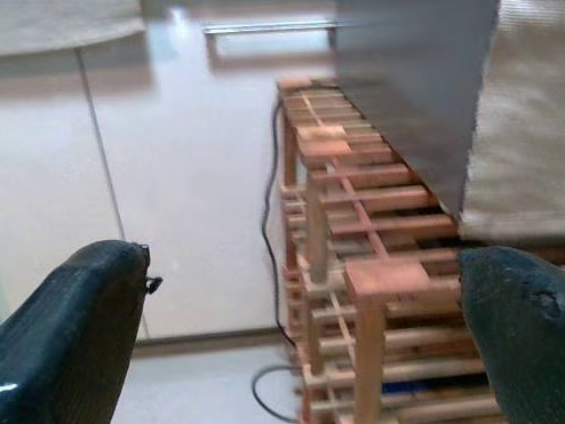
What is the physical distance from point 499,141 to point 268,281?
0.672 m

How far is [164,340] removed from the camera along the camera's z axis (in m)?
0.985

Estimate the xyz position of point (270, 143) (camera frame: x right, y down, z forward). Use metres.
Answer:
(-0.021, -0.112, 0.759)

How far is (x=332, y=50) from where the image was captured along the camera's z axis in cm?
69.3

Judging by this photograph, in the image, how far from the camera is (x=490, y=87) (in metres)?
0.267

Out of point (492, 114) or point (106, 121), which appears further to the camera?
point (106, 121)

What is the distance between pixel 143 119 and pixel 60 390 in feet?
2.284

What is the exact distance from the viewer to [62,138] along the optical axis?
70.7cm

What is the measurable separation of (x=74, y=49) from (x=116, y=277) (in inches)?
26.39

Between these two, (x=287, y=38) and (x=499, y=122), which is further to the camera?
(x=287, y=38)

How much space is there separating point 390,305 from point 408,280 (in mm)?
21

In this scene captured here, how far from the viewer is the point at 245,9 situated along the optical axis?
2.139 feet

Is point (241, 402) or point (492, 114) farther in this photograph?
point (241, 402)

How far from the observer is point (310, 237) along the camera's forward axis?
55.2cm

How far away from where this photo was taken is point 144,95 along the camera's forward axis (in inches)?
27.24

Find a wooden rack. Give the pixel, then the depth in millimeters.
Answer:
(364, 286), 307 millimeters

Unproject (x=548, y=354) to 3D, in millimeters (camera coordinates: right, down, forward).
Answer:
(41, 22, 72)

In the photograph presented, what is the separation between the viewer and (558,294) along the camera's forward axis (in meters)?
0.073
